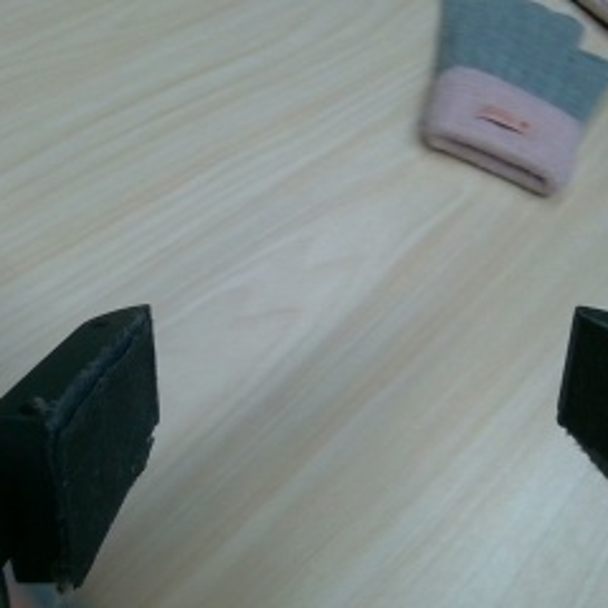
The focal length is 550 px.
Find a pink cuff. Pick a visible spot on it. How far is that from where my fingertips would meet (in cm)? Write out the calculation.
Where the fingertips would meet: at (358, 340), depth ≈ 11.4 cm
Pink cuff: at (492, 125), depth ≈ 28.6 cm
Forward = object depth - fingertip depth = 28.6 - 11.4 = 17.2 cm
Right of the fingertips ≈ 8.5 cm
Down from the fingertips ≈ -10.1 cm
Straight-line distance = √(forward² + right² + down²) = √(17.2² + 8.5² + (-10.1)²) = 21.7 cm
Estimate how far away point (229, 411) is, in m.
0.211
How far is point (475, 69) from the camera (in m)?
0.307
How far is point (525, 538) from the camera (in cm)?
20.9
